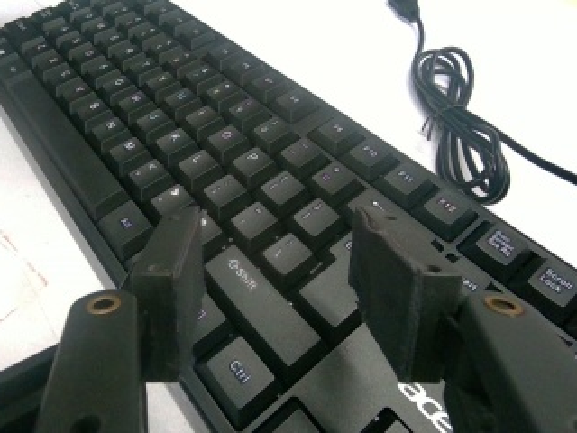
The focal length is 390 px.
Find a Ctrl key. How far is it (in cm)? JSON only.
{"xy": [237, 376], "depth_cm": 11.7}
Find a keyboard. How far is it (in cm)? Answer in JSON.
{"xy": [163, 123], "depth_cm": 18.5}
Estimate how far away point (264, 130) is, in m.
0.18
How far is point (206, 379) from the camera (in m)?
0.12
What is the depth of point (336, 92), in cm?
22.9
